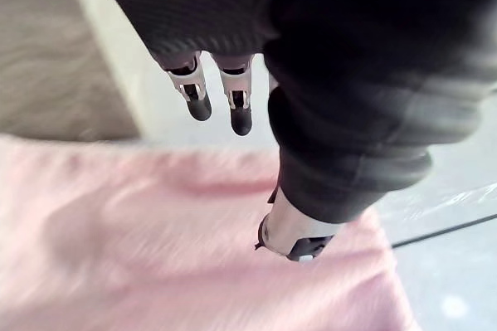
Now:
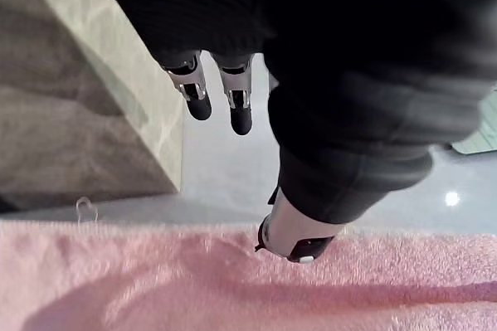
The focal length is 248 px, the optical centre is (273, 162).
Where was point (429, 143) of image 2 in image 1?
on the gripper
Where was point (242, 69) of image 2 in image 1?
on the gripper
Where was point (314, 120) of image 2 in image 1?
on the gripper
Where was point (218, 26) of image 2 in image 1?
on the gripper
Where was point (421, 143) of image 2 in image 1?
on the gripper
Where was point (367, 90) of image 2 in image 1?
on the gripper
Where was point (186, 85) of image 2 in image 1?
on the gripper
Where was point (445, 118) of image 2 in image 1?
on the gripper
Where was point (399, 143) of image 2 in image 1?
on the gripper
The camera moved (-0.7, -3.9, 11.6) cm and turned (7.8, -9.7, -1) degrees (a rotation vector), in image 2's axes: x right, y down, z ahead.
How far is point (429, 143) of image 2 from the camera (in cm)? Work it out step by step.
Match in image 1: it moves with the camera, so can't triangulate
Estimated depth ≈ 6.7 cm
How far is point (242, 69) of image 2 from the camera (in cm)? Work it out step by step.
Match in image 1: it moves with the camera, so can't triangulate
Estimated depth ≈ 14.6 cm
